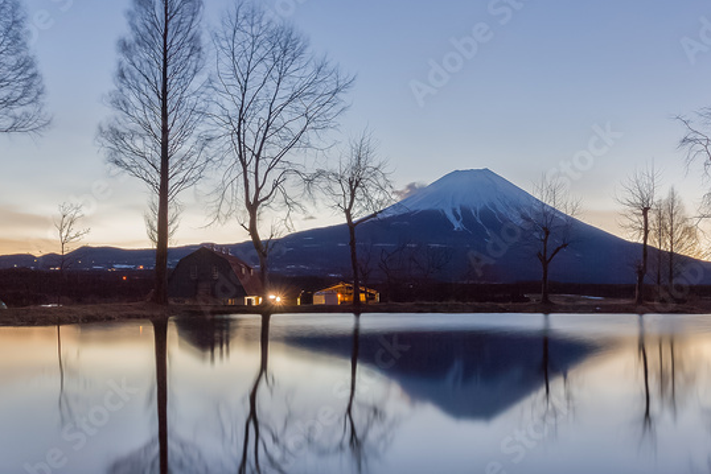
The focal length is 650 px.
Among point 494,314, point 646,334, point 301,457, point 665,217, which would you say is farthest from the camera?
point 665,217

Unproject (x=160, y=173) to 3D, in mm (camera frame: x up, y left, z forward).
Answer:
(1849, 5666, 19420)

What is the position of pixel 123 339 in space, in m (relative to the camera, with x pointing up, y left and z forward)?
(-1.77, 3.93, 11.33)

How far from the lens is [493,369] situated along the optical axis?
7925 millimetres

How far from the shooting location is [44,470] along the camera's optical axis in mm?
3876

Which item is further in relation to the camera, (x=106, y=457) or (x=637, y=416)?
(x=637, y=416)

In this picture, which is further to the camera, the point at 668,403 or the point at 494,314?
the point at 494,314

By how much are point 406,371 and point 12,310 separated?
11291mm

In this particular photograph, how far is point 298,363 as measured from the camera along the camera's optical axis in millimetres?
8583

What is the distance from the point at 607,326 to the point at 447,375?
10.1 metres

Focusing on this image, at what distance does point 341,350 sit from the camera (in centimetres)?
1027

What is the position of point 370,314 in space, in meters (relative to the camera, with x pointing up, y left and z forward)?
(-2.59, -0.55, 21.41)

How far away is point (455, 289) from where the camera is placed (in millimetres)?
36822

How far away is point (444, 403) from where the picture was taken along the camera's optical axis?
5792 mm

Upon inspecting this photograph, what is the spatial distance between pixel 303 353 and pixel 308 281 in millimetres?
52721

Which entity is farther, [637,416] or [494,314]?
[494,314]

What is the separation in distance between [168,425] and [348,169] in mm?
22063

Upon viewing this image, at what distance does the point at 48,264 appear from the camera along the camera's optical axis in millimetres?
58046

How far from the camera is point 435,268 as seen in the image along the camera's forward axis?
4805 centimetres

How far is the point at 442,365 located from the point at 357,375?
1.36 meters

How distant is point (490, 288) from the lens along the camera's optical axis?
134 feet

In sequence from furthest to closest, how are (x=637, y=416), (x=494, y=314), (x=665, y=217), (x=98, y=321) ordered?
(x=665, y=217), (x=494, y=314), (x=98, y=321), (x=637, y=416)

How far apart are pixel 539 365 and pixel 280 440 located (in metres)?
4.82
